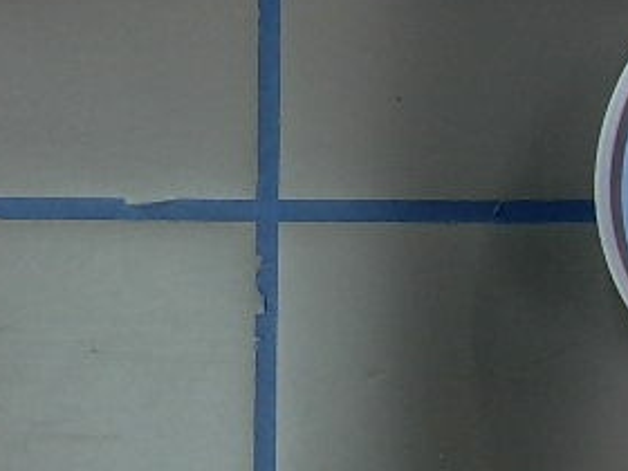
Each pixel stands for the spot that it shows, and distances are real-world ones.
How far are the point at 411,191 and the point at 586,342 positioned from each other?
4.06 inches

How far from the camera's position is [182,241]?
1.538ft

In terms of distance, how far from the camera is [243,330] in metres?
0.47

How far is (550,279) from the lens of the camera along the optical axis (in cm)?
46.1

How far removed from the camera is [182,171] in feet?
1.53

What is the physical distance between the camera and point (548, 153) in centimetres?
45.6

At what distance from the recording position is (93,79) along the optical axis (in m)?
0.47

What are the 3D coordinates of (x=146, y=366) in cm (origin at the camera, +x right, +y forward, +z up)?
(-7.7, 47.5, -6.0)

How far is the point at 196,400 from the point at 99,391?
45 mm

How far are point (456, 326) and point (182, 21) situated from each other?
182mm

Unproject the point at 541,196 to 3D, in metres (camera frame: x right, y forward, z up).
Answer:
(0.100, 0.458, 0.017)

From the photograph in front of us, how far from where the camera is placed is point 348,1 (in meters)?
0.46

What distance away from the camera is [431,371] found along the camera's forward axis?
46.8 cm

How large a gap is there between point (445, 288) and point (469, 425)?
64mm

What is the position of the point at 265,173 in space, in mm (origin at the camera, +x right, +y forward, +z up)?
(-22, 464, 27)

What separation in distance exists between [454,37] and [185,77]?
0.392 ft

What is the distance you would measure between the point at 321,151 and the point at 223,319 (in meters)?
0.09

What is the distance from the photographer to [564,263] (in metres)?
0.46
